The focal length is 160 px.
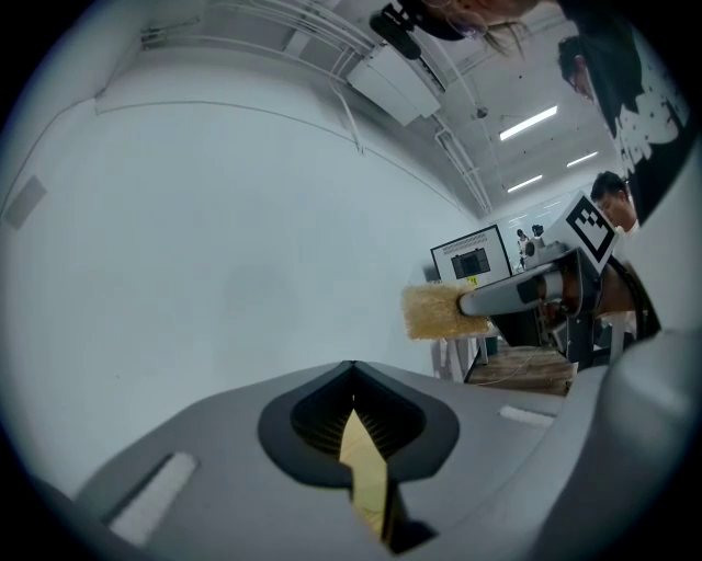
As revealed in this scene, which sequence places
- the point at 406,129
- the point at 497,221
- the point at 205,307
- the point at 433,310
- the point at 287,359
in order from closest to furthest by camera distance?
the point at 433,310
the point at 205,307
the point at 287,359
the point at 406,129
the point at 497,221

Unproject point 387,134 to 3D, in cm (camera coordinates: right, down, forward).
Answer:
(46.7, -184.4, 166.0)

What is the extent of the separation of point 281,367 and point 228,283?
29.2 centimetres

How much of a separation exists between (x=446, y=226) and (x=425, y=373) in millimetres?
1741

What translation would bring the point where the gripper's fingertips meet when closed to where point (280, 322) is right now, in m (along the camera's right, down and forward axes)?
(-0.223, 0.078, 0.367)

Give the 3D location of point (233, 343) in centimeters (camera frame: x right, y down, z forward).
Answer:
(-32.1, 17.4, 38.1)

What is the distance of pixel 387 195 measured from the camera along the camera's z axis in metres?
1.08

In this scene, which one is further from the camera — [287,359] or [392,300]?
[392,300]

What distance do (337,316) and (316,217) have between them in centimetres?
41.3

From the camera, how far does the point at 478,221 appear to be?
4.59 metres

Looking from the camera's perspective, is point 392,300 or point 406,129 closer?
point 392,300

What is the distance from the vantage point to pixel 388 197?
1087 mm

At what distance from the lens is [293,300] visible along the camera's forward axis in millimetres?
520

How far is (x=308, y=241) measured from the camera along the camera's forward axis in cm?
61.1

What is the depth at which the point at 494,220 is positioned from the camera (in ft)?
15.75

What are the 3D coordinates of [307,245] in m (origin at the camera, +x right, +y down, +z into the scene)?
(-0.161, -0.129, 0.605)

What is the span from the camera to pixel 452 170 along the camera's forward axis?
3.37 m

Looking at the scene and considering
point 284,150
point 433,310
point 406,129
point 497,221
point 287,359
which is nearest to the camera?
point 433,310

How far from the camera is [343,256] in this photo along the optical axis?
0.70 metres

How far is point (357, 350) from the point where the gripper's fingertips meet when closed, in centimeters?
55.3

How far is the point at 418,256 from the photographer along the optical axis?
1.11m

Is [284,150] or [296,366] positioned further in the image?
[284,150]

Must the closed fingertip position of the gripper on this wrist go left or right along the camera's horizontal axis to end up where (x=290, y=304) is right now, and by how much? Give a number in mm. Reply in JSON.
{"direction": "left", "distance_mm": 202}

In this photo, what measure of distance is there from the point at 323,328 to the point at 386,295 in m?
0.37

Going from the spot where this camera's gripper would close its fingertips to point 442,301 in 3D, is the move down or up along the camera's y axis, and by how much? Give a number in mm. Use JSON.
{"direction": "up", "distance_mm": 30}

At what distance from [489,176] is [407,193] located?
17.098ft

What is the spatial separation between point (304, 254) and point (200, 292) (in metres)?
0.35
